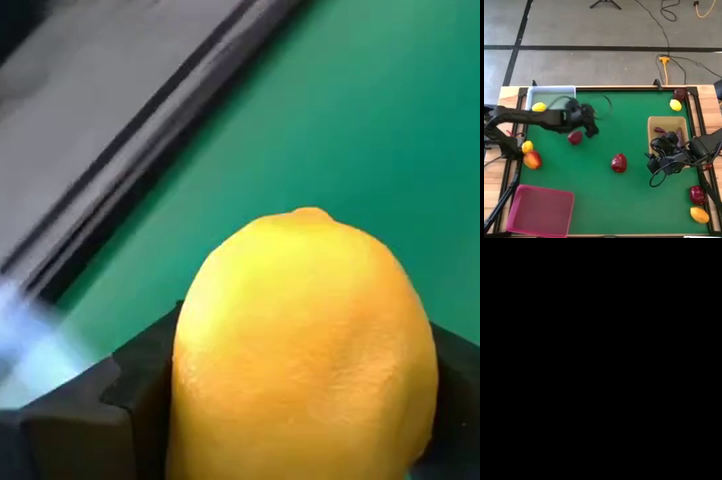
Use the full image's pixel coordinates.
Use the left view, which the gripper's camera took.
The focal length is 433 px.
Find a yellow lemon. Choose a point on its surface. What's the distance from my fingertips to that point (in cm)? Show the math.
Where the fingertips would meet: pixel (286, 319), depth ≈ 11.0 cm
Yellow lemon: pixel (303, 348), depth ≈ 6.9 cm
Forward = object depth − fingertip depth = 6.9 − 11.0 = -4.1 cm
Right of the fingertips ≈ -0.1 cm
Down from the fingertips ≈ -0.2 cm
Total distance = √(forward² + right² + down²) = √((-4.1)² + (-0.1)² + (-0.2)²) = 4.1 cm
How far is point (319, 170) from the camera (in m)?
0.282
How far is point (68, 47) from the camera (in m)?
2.013
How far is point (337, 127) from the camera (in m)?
0.291
